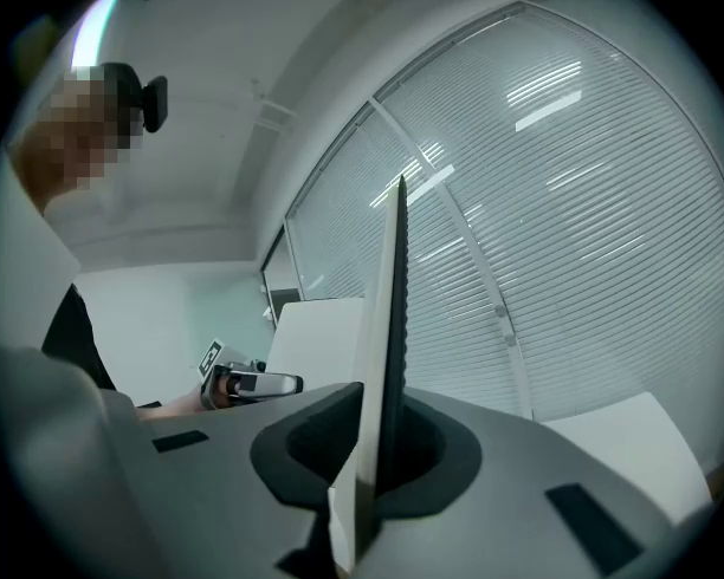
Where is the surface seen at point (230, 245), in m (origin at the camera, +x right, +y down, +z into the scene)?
(-1.699, -0.572, 1.981)

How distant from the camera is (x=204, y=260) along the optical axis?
1.740 m

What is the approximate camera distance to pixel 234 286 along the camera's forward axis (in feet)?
6.094

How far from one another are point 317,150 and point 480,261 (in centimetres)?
127.9

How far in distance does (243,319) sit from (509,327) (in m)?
2.258

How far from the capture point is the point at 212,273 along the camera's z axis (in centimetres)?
175.6

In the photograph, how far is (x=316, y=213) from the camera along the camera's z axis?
1203 millimetres

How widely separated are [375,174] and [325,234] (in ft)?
1.621

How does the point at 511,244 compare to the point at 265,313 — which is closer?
the point at 511,244

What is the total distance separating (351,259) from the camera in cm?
98.8

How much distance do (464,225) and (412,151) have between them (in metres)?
0.420

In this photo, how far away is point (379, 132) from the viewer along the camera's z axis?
2.547 feet

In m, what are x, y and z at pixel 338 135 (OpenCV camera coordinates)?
(-0.153, -0.983, 0.928)

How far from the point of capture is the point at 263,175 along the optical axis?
184.1 cm

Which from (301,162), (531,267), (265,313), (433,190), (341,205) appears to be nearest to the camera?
(531,267)

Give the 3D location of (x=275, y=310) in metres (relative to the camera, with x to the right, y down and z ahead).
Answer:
(-1.048, 0.248, 2.031)

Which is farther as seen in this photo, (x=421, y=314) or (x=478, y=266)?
(x=421, y=314)

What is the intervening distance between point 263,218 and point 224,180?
2.523 ft

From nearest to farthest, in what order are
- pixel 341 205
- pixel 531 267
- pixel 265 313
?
pixel 531 267 < pixel 341 205 < pixel 265 313

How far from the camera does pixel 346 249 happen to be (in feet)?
3.331

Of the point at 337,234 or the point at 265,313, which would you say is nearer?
the point at 337,234

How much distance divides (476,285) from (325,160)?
1215 mm

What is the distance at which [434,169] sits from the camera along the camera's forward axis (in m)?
0.611
